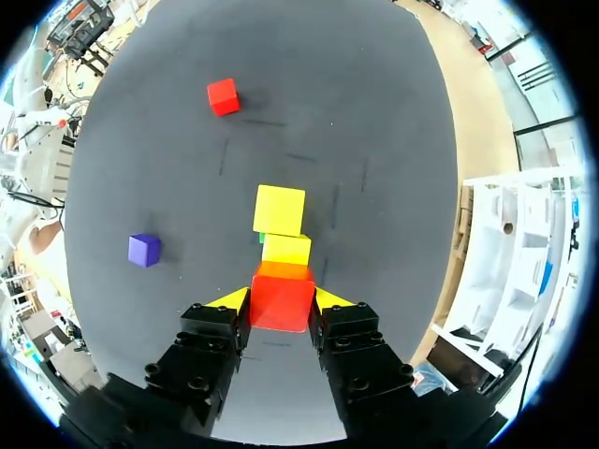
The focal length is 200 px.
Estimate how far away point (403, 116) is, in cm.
21.1
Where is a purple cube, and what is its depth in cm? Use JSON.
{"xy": [145, 249], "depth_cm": 17.4}
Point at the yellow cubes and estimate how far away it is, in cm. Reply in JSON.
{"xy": [279, 210], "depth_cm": 12.4}
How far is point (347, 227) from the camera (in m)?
0.21
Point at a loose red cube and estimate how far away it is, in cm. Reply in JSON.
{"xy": [223, 96], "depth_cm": 17.5}
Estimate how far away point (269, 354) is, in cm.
21.4
